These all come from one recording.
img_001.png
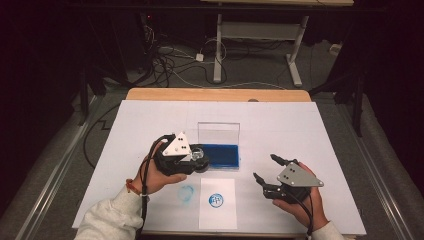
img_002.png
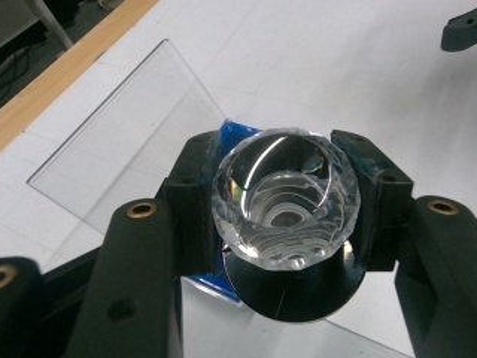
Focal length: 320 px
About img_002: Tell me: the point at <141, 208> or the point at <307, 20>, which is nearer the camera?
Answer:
The point at <141, 208> is in front.
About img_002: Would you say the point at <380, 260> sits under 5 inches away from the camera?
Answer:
Yep.
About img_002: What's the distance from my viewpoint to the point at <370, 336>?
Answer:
7.4 inches or so.
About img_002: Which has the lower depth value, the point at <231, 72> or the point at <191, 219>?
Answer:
Pretty sure it's the point at <191, 219>.
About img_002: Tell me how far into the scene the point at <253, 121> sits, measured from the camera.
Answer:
12.0 inches.
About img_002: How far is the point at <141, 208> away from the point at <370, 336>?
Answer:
About 6.7 inches apart.
